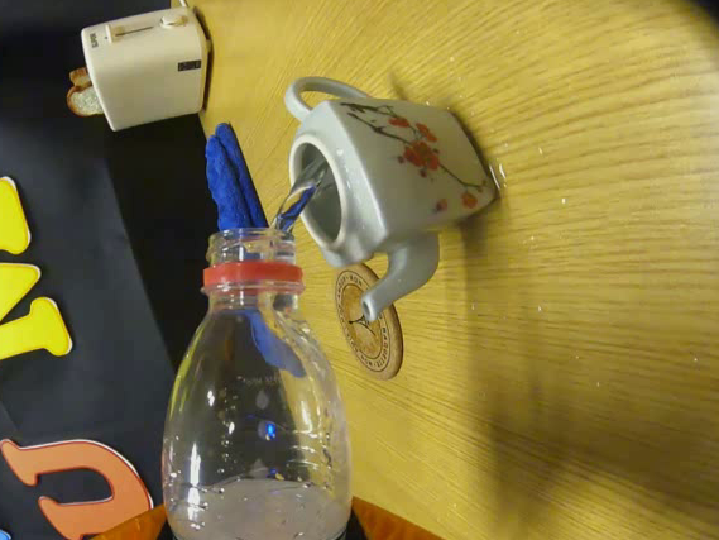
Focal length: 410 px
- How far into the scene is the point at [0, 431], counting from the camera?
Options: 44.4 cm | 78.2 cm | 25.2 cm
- 44.4 cm
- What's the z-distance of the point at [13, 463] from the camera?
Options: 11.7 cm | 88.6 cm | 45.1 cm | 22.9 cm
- 45.1 cm
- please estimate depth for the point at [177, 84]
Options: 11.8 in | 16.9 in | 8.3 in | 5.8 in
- 16.9 in
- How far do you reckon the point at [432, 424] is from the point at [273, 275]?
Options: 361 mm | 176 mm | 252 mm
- 176 mm
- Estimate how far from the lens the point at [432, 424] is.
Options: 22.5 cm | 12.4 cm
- 22.5 cm
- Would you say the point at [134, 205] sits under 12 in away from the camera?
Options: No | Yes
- No
